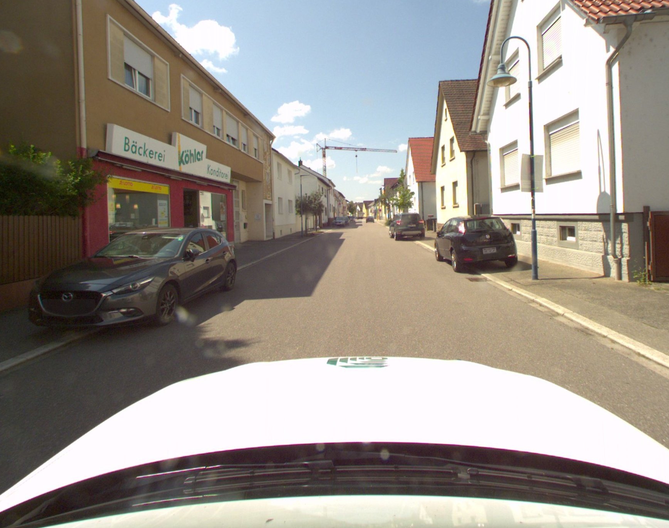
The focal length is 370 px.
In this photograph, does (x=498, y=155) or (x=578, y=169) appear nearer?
(x=578, y=169)

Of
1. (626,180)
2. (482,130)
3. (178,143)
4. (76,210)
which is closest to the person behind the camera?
(626,180)

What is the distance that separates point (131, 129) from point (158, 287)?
23.2ft

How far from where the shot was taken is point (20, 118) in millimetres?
8542

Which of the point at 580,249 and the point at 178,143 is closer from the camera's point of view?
the point at 580,249

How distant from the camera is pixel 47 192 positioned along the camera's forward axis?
23.4 ft

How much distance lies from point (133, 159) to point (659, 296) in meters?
12.2

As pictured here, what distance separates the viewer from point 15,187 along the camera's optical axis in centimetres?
690

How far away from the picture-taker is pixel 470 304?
6.45 m

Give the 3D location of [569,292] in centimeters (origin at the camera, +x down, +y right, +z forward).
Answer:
(50, 429, 674)

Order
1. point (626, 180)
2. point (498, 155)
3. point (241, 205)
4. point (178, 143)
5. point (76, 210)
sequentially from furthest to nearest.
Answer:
1. point (241, 205)
2. point (498, 155)
3. point (178, 143)
4. point (76, 210)
5. point (626, 180)

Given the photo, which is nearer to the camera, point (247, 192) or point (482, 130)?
point (482, 130)

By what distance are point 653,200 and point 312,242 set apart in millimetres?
18746

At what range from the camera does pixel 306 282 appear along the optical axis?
29.6ft

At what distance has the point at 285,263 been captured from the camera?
13334 millimetres

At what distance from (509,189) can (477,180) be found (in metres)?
6.13

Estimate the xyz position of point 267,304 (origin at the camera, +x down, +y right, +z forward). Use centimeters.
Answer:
(69, -120, 701)

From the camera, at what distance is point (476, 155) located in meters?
18.4

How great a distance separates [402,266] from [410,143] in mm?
31741

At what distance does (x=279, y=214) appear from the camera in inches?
1151

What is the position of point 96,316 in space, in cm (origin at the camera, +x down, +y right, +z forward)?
(65, -314, 523)

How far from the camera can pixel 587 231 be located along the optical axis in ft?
27.8

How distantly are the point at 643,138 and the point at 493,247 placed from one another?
3.90 metres
